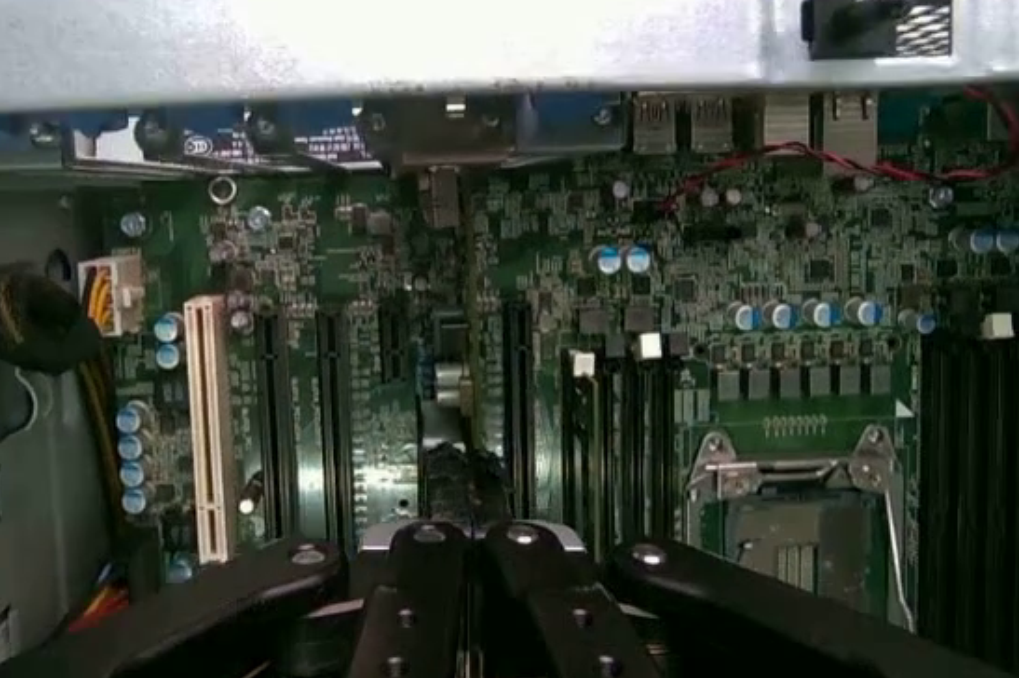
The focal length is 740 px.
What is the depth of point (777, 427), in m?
0.249
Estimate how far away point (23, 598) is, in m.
0.199
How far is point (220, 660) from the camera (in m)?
0.086
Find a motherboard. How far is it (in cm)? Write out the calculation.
Location: (669, 334)
Opposite edges: (114, 360), (923, 360)
Apparent size = 923 - 114 = 809 px
Physical size ≈ 27.4 cm
Distance = focal length · physical size / apparent size = 740 · 27.4 / 809 = 25.1 cm
